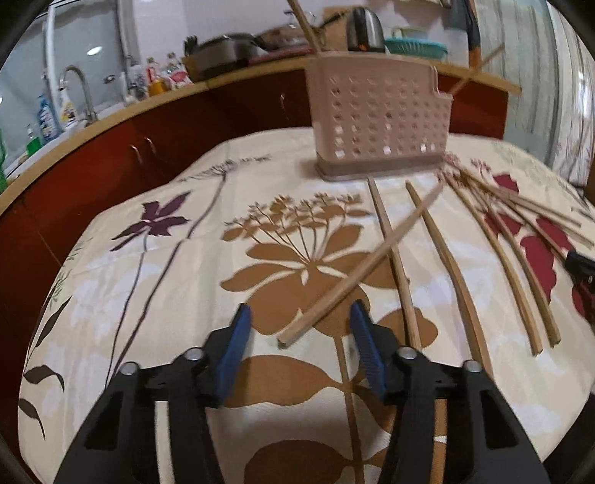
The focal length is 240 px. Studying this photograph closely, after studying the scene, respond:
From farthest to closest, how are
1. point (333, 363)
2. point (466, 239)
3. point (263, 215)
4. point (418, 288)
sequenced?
point (263, 215), point (466, 239), point (418, 288), point (333, 363)

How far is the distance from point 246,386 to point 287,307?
56 millimetres

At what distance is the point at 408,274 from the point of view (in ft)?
0.49

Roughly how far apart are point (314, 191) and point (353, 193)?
0.04 m

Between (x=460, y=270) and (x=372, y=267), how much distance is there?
0.232 ft

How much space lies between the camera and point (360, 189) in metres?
0.24

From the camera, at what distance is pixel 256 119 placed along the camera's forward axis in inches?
31.50

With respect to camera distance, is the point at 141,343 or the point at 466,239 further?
the point at 466,239

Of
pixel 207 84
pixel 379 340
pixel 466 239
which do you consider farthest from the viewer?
pixel 207 84

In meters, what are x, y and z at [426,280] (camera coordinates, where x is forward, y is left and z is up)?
(0.143, -0.089, -0.026)

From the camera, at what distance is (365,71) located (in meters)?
0.18

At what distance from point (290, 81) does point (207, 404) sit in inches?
33.13

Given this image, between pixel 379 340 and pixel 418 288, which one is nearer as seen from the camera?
pixel 379 340

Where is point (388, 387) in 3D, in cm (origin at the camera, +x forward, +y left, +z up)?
(6.3, -3.0, -4.8)

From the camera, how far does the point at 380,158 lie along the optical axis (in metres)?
0.25

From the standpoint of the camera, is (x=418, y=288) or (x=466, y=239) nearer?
(x=418, y=288)

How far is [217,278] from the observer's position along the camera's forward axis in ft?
0.56

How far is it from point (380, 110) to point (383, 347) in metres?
0.23

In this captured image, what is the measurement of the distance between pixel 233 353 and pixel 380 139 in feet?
0.81

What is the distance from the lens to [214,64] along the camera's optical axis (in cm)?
77.1

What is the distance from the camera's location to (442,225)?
0.602 feet

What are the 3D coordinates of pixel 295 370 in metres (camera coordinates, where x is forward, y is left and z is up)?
(0.112, 0.001, -0.068)

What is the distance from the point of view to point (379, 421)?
8.4cm
